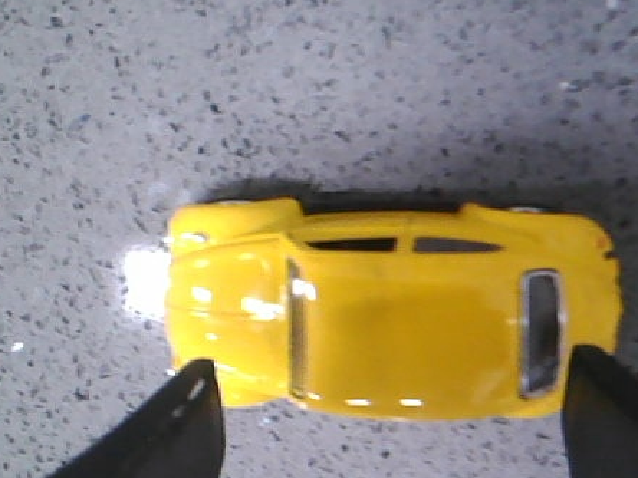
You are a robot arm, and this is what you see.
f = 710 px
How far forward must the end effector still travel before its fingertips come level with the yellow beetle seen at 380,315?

Estimated 0.028 meters.

